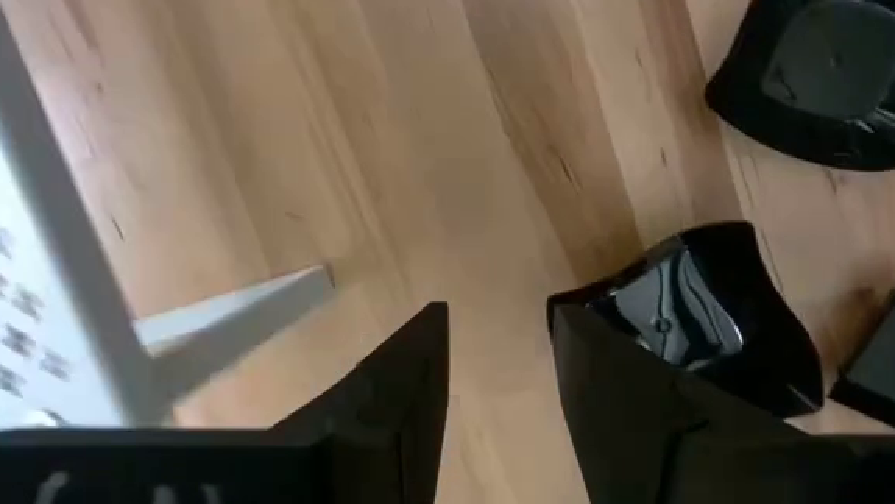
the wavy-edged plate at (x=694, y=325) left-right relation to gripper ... right
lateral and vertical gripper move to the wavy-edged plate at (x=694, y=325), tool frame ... 9 centimeters right / 5 centimeters down
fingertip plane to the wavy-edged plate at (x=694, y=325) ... 9 centimeters
